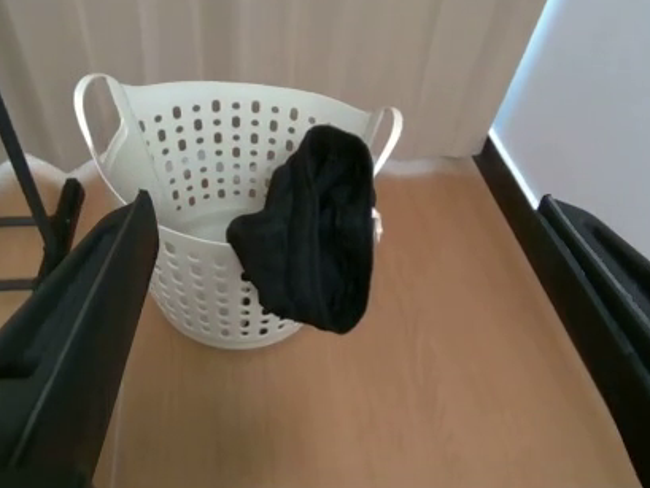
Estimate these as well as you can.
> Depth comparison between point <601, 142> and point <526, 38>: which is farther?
Point <526, 38>
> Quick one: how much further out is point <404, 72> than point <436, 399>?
23.3 centimeters
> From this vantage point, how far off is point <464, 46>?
108.1 centimeters
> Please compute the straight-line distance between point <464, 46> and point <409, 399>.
71.3 centimeters
